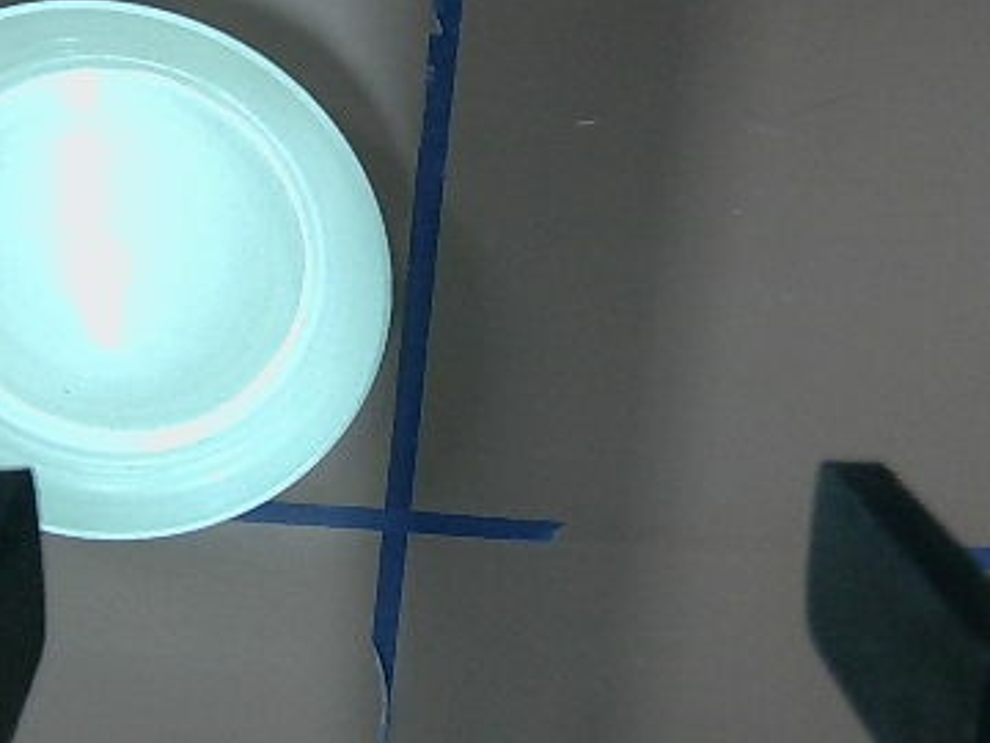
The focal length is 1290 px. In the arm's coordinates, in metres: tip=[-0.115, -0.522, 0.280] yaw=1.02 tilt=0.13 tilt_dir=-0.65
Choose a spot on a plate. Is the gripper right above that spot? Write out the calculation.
Plate: at (97, 243)
Going straight down, the gripper lands at: (393, 33)
Offset right in the picture ~ -0.102 m
Offset up in the picture ~ -0.072 m
Picture right, in the arm's axes = (cos(yaw), sin(yaw)) = (cos(1.02), sin(1.02)) = (0.523, 0.852)
Picture up, in the arm's axes = (-sin(yaw), cos(yaw)) = (-0.852, 0.523)
Move = offset right * picture right + offset up * picture up = -0.102 * (0.523, 0.852) + (-0.072) * (-0.852, 0.523) = (0.008, -0.125) m
New position = tip + move = (-0.115, -0.522) + (0.008, -0.125) = (-0.107, -0.647) m
Length of the move = sqrt(0.008**2 + (-0.125)**2) = 0.125 m
Lined up (within 0.02 m)? 0.125 >= 0.02, so no
